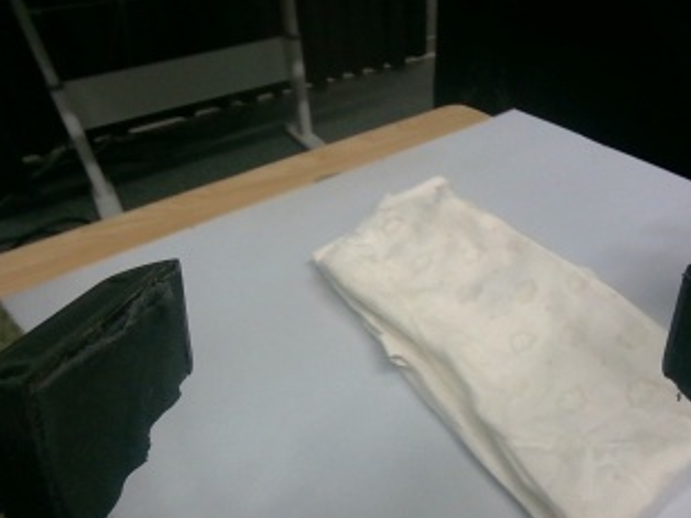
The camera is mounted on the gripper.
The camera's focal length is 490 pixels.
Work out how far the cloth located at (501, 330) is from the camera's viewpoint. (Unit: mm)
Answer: 291mm
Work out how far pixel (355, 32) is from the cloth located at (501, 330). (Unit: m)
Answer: 2.297m
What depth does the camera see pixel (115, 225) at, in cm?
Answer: 48.2cm
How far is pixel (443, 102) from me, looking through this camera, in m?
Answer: 1.547m
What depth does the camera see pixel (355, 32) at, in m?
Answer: 2.301m
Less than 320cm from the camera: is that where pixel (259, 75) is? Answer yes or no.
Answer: yes
